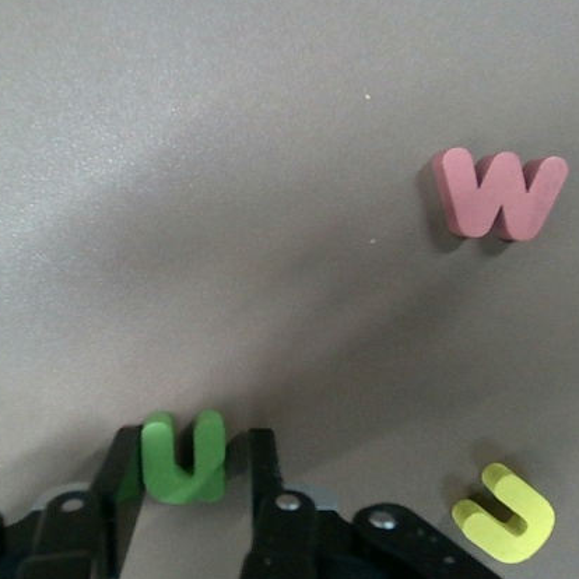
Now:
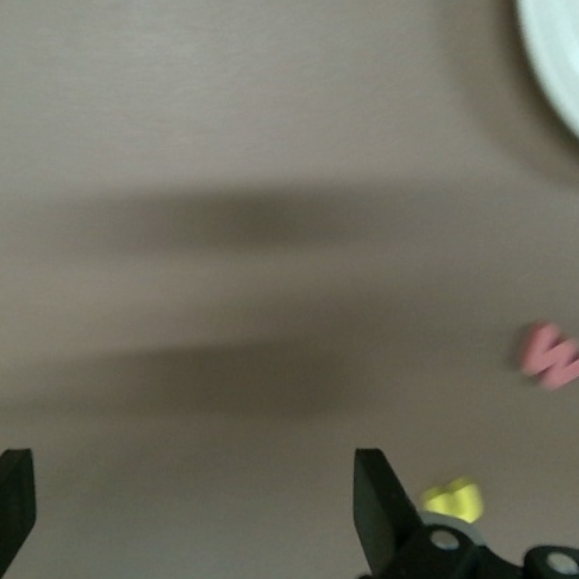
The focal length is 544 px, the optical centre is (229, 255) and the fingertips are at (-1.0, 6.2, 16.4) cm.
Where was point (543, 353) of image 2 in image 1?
[470, 198]
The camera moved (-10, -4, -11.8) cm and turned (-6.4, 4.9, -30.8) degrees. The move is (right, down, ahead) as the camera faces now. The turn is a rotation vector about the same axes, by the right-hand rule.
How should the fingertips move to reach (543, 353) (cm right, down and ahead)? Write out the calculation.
Match in image 1: (470, 198)
Lens distortion: small
With the camera's turn undone = (470, 198) rotated by (6.4, -4.9, 30.8) degrees = (430, 258)
Disparity in x = 430 - 543 = -113 px
Pixels from centre = 430 - 229 = 201 px
Depth = (focal length × move right - pixels from centre × move ahead) / disparity = (544 × (-10) - 201 × (-11.8)) / (-113) = (-5440 - (-2371.8)) / (-113) = -3068.2 / (-113) = 27.2 cm
Right of the camera ≈ 15.9 cm
Down from the camera ≈ 4.9 cm
From the fingertips = (right, down, depth) - fingertips = (15.9, 4.9, 27.2) - (-1.0, 6.2, 16.4) = (16.9, -1.3, 10.8) cm
Between the fingers? no
